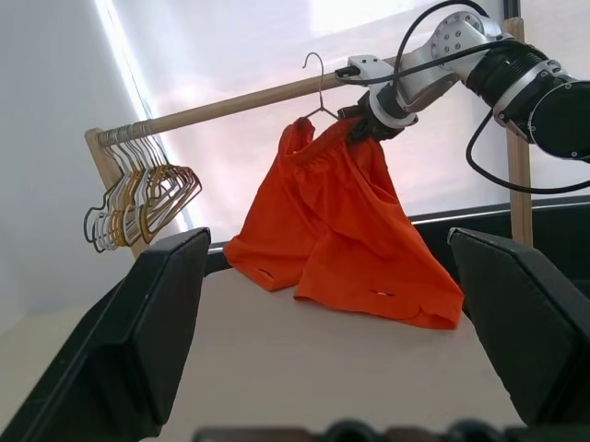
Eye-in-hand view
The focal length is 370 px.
What is the direct line distance between the surface at (451,315) and the orange shorts at (344,215)? I need it in mm.
Answer:
222 mm
What is the direct line distance between the surface at (400,339) and the surface at (102,373)? I need it in mm.
Answer:
404 mm
What is the direct line distance between the surface at (134,313) and the surface at (159,374)? I need it in mm.
Answer:
14 mm
What is the direct line distance between the surface at (293,248) and the surface at (103,166)? I need it in mm.
Answer:
387 mm
What depth would a depth sensor at the camera report for the surface at (102,373)? I need it in mm.
Answer:
60 mm
Who's closer to the camera, the orange shorts at (344,215) or the surface at (451,315)?
Answer:
the surface at (451,315)
Which is further off, the surface at (103,166) or the surface at (159,374)?
Answer:
the surface at (103,166)
Tell me how far into the scene the surface at (134,313) sits, measured from the camera. I need it in mm.
Answer:
64 mm
